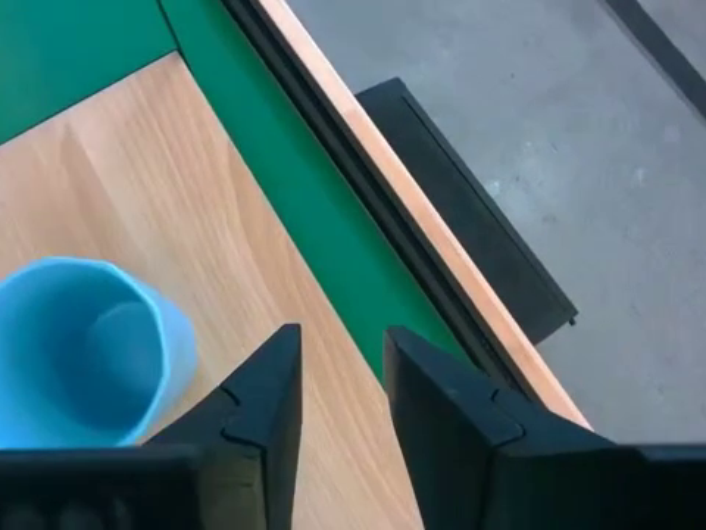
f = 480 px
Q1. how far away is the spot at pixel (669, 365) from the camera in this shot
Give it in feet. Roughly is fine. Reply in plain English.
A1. Its depth is about 4 feet.

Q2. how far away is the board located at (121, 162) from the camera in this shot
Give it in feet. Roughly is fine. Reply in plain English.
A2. Its depth is about 1 foot.

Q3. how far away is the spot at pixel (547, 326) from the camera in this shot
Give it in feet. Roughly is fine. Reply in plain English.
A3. Its depth is about 2 feet.

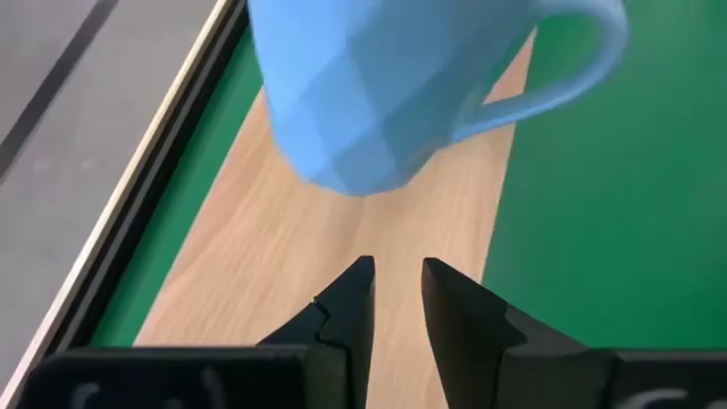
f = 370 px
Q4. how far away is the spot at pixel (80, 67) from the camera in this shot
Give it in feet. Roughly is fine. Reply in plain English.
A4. Its depth is about 5 feet.

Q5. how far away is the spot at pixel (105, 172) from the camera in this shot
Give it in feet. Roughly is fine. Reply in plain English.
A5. Its depth is about 4 feet.

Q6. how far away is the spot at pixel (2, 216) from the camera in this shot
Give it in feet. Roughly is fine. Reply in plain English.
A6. Its depth is about 4 feet.

